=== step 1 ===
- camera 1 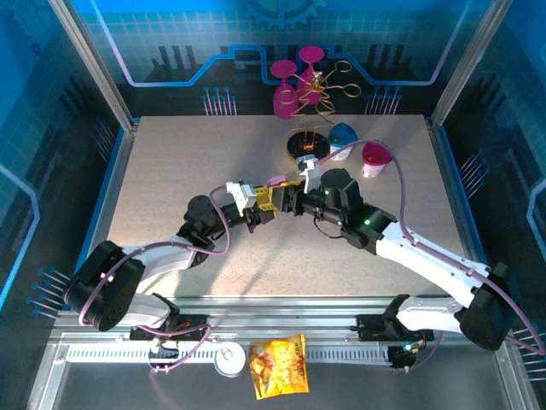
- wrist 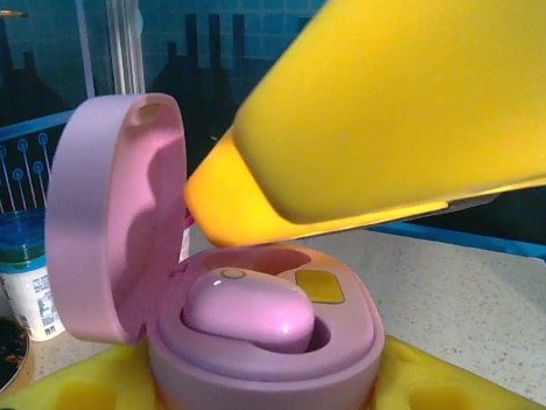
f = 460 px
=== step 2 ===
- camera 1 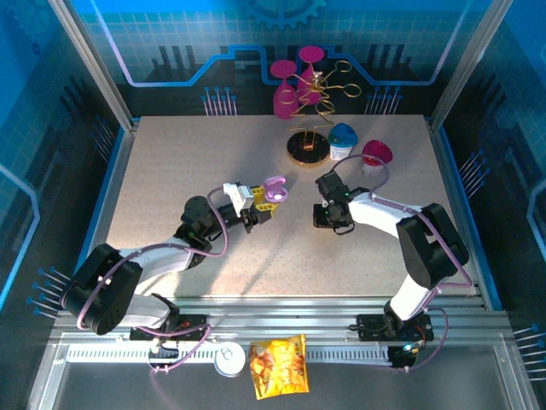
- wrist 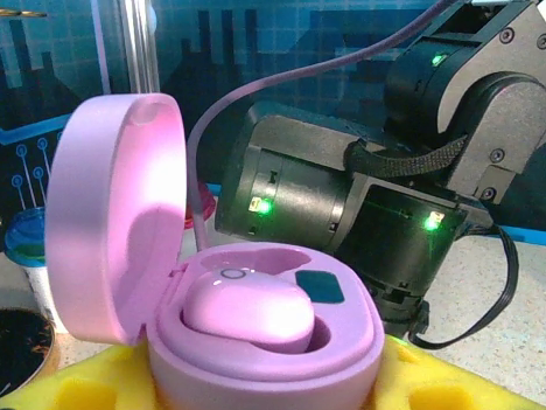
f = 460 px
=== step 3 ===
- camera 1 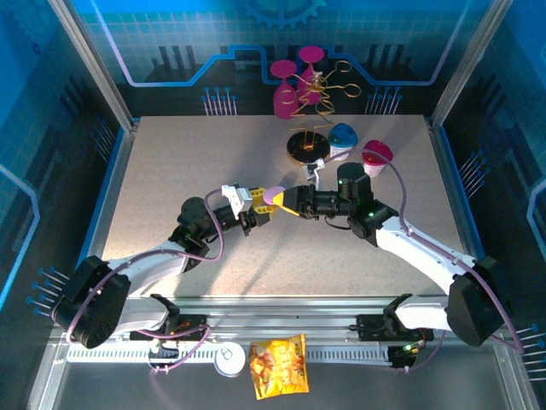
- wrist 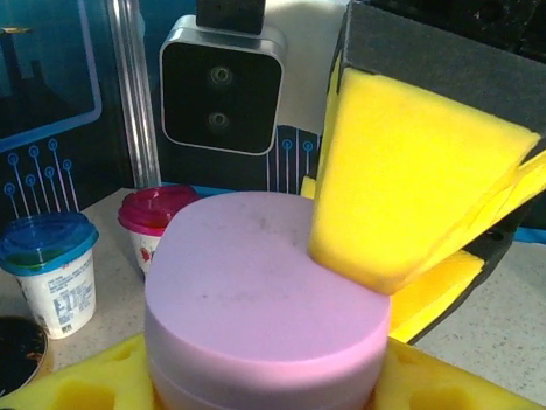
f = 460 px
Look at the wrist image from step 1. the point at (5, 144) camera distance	610 millimeters
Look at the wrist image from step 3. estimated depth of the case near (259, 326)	63 millimeters
